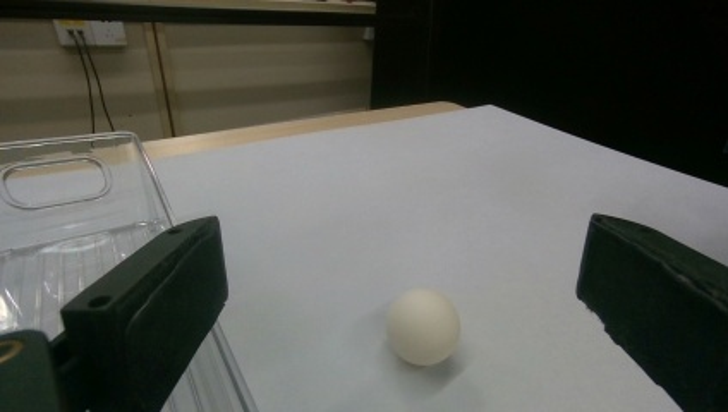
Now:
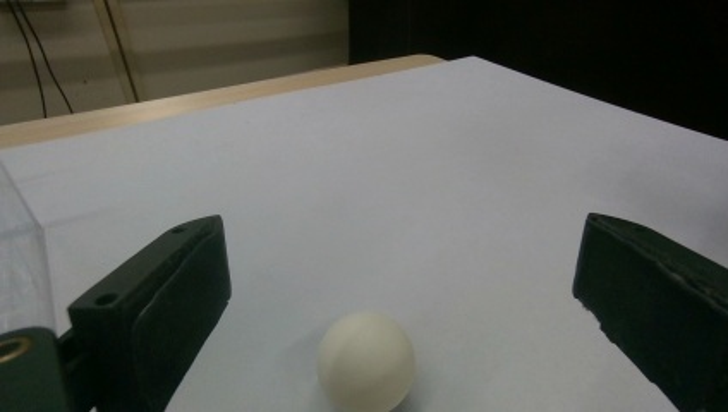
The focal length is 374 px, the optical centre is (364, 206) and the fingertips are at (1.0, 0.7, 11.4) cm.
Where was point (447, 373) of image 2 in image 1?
[481, 346]
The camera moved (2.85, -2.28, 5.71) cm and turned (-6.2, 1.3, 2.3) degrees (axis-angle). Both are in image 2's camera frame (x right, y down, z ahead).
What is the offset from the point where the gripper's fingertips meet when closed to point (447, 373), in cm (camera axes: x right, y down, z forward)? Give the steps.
Same point in image 1: (481, 346)
Lens distortion: small
Corrected for the turn = (481, 346) rotated by (6.2, -1.3, -2.3) degrees = (473, 296)
Disparity in y = 296 − 373 = -77 px
Pixels from centre = 296 − 206 = 90 px
Depth = (focal length × move down − pixels from centre × move ahead) / disparity = (374 × (-2.28) − 90 × 5.71) / (-77) = (-852.72 − 513.9) / (-77) = -1366.62 / (-77) = 17.7 cm
Right of the camera = (x − centre x) × depth / focal length = (447 − 364) × 17.7 / 374 = 3.9 cm
Down from the camera = (y − centre y) × depth / focal length = (373 − 206) × 17.7 / 374 = 7.9 cm
From the fingertips = (right, down, depth) − fingertips = (3.9, 7.9, 17.7) − (1.0, 0.7, 11.4) = (2.9, 7.2, 6.3) cm
Between the fingers? no
